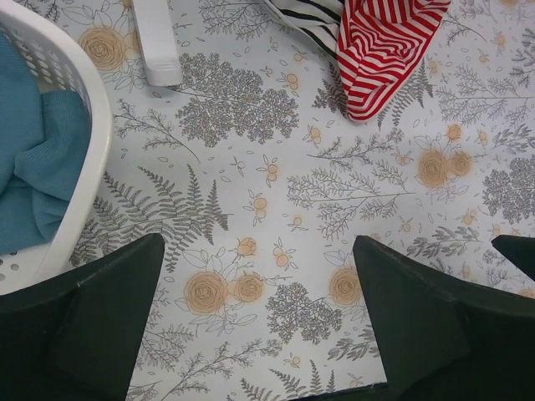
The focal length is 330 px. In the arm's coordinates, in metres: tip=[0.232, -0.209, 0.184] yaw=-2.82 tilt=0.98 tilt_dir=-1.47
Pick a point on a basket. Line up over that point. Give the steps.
Basket: at (99, 125)
Going straight down, the gripper lands at: (204, 234)
Offset right in the image ~ -0.080 m
Offset up in the image ~ 0.070 m
Image right, in the arm's axes = (cos(yaw), sin(yaw)) = (cos(-2.82), sin(-2.82)) = (-0.949, -0.316)
Image up, in the arm's axes = (-sin(yaw), cos(yaw)) = (0.316, -0.949)
Move = offset right * image right + offset up * image up = -0.080 * (-0.949, -0.316) + 0.070 * (0.316, -0.949) = (0.098, -0.041) m
Goal = tip + move = (0.232, -0.209) + (0.098, -0.041) = (0.330, -0.250) m
Distance to move = sqrt(0.098**2 + (-0.041)**2) = 0.106 m
Lined up before the move (within 0.02 m)? 0.106 >= 0.02, so no
